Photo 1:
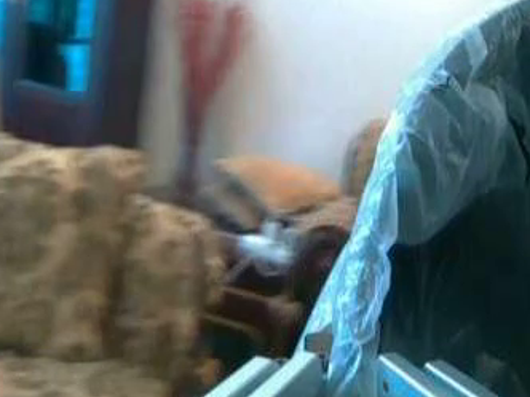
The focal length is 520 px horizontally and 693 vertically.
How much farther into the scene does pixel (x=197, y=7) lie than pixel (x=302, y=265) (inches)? approx. 30.4 inches
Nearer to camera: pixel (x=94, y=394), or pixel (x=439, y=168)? pixel (x=439, y=168)
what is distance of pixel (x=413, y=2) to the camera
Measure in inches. approx. 94.4 inches
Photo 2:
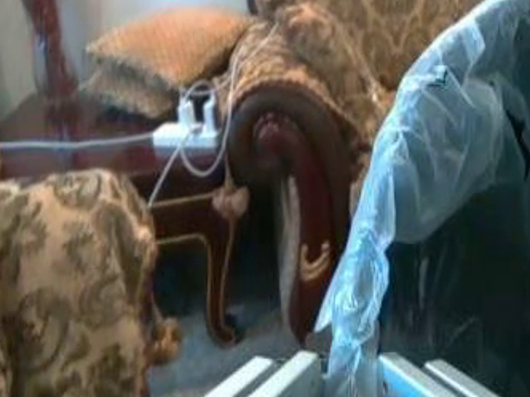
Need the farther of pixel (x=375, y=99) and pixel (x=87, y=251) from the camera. pixel (x=375, y=99)
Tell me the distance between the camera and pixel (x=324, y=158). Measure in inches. approx. 53.6 inches
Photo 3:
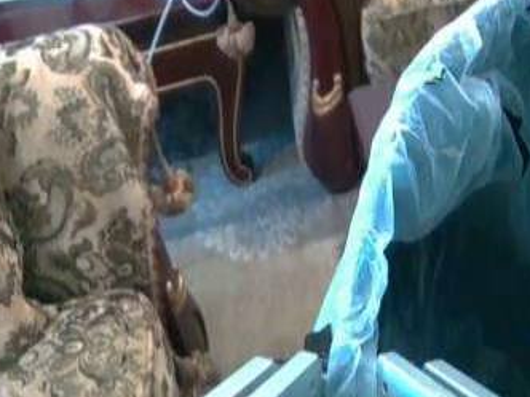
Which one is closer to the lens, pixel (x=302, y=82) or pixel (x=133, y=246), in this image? pixel (x=133, y=246)
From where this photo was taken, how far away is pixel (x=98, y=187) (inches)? approx. 32.9 inches
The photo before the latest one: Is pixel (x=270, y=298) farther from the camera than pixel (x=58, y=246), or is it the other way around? pixel (x=270, y=298)
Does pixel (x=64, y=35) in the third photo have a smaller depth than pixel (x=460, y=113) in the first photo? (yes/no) no
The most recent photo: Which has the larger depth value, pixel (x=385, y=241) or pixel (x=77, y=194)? pixel (x=77, y=194)
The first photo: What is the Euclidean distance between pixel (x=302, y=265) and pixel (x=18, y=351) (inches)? approx. 33.8 inches
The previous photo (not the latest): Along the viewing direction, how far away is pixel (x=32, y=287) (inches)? approx. 33.6 inches
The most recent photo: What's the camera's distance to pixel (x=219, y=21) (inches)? approx. 52.8 inches
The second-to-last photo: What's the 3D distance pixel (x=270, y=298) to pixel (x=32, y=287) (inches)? approx. 35.7 inches
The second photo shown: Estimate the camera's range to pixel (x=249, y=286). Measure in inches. approx. 64.9 inches
